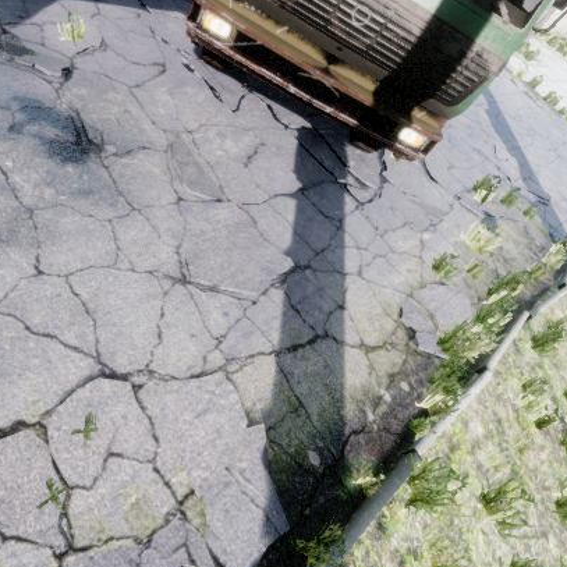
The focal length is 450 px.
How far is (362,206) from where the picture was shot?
5571 mm

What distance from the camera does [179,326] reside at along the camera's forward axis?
3.47 m

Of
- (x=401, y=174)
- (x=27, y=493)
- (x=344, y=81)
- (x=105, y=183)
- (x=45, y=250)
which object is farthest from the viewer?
(x=401, y=174)

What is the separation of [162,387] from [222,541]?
38.0 inches

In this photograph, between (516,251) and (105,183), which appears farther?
(516,251)

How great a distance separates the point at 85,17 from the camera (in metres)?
4.94

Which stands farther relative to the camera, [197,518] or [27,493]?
[197,518]

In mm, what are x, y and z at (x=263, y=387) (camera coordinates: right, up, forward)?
(-150, -763, 3535)

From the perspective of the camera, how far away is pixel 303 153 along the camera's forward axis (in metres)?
5.56

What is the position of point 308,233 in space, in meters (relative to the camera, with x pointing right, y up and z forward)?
(0.27, 0.57, 4.79)

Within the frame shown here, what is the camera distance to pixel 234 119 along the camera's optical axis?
5217 mm

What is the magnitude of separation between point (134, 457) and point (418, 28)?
4.08 metres

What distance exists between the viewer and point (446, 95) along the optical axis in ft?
13.9

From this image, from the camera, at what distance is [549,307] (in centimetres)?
632

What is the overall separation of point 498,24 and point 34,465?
4.84m

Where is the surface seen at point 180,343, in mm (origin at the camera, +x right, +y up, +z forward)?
(-766, -418, 3399)

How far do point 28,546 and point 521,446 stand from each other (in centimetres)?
400

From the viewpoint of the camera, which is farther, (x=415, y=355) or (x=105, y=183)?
(x=415, y=355)

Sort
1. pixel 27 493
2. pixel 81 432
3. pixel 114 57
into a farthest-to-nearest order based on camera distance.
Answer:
pixel 114 57 → pixel 81 432 → pixel 27 493

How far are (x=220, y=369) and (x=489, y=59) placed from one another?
368cm

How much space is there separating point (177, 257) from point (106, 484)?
1743 millimetres

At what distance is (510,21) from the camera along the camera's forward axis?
150 inches

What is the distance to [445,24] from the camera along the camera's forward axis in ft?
12.3
